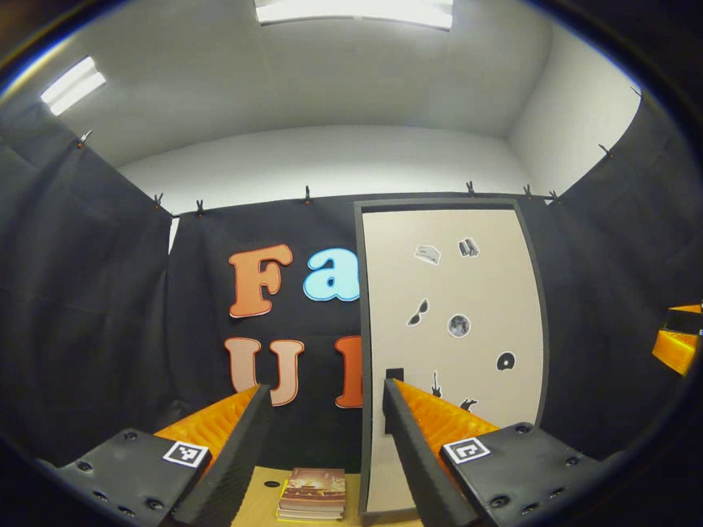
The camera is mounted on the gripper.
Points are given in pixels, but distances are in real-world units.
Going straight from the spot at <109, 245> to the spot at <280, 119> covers 185.9 centimetres.
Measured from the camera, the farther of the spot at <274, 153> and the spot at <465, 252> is the spot at <274, 153>.
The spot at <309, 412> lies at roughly 73.9 centimetres from the camera.
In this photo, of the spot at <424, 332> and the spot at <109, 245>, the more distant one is the spot at <109, 245>.
